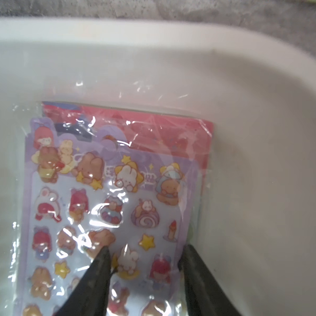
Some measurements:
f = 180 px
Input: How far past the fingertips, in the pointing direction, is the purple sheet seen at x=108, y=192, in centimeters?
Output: I'd say 1.7 centimeters.
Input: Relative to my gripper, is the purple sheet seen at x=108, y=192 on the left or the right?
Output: Left, that's it.
